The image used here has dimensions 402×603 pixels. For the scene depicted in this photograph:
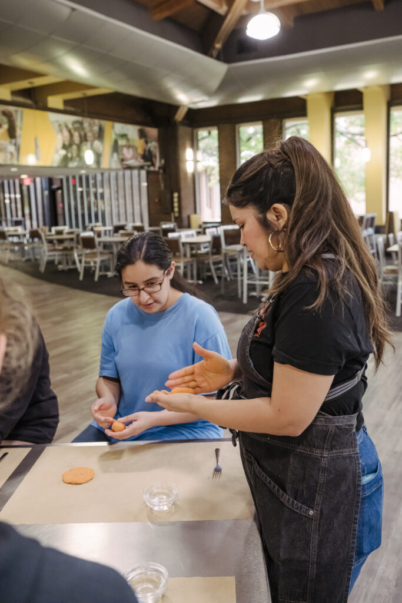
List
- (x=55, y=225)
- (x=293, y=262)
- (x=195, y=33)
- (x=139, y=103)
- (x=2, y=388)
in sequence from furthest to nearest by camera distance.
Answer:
(x=55, y=225) > (x=139, y=103) > (x=195, y=33) > (x=293, y=262) > (x=2, y=388)

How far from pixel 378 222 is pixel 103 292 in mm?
6278

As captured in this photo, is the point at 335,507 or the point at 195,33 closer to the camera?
the point at 335,507

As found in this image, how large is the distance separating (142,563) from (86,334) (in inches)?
196

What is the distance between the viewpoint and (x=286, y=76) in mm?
7590

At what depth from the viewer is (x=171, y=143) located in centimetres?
1293

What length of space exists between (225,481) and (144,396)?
2.13ft

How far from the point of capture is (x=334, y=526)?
104 centimetres

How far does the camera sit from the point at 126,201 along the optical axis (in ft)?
49.9

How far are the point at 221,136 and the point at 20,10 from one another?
8499 mm

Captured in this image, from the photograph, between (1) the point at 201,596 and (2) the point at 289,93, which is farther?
(2) the point at 289,93

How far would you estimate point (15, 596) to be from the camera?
0.46 meters

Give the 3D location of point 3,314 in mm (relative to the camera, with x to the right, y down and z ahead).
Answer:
(-231, 16, 604)

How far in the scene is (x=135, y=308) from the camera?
6.37 feet

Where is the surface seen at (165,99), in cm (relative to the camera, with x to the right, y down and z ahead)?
(-57, -322, 823)

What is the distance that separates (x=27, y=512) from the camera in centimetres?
113

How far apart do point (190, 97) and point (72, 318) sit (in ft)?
13.8

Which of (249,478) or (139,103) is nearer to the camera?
(249,478)

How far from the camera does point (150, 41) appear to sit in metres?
6.35

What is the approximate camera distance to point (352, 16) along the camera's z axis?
7121 millimetres

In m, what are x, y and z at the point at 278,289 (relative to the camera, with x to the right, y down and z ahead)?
(0.15, -0.02, 1.02)

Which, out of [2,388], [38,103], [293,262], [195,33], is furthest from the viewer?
[38,103]

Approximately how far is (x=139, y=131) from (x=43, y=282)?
15.1 ft
